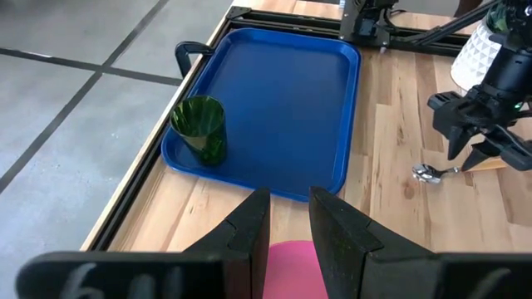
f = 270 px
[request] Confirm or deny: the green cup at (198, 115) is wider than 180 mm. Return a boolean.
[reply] false
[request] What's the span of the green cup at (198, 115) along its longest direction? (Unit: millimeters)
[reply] I'd guess 116 mm.
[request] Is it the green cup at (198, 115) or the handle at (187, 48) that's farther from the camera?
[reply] The farther one is the handle.
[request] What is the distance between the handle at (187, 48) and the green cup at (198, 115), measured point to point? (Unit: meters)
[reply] About 0.280 m, straight-line.
